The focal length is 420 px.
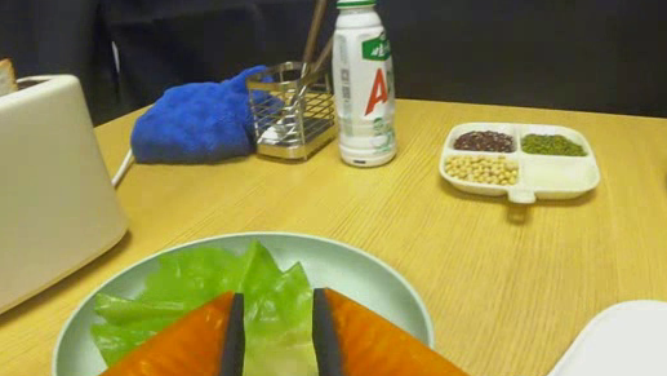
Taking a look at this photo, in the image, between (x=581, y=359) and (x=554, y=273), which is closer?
(x=581, y=359)

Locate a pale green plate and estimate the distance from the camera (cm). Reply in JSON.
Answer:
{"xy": [370, 282], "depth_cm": 25.2}

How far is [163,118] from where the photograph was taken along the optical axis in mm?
492

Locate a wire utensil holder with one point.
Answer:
(292,113)

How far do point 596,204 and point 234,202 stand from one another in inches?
13.68

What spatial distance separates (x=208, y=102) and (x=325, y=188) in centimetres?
21.0

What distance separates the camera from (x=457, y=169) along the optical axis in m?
0.399

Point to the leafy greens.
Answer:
(216, 287)

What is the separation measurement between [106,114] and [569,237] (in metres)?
1.204

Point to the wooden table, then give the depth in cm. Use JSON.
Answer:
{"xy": [498, 269], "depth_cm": 28.4}

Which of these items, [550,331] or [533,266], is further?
[533,266]

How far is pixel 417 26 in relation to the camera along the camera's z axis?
60.0 centimetres

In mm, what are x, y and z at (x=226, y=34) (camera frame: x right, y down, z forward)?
(-213, -354, 783)

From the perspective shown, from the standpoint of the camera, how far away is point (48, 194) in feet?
0.823

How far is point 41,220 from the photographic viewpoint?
24.9 centimetres

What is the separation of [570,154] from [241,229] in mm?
346

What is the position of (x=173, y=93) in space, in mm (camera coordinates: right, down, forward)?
(-225, -149, 552)

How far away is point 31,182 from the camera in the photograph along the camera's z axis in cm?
23.7

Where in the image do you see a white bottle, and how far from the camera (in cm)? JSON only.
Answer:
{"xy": [364, 82], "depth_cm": 41.5}

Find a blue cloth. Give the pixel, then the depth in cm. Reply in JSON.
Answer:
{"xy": [199, 124], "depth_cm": 48.5}

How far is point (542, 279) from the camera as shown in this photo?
0.866ft

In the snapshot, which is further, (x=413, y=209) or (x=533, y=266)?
(x=413, y=209)

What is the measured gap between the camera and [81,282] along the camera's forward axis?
0.284 m
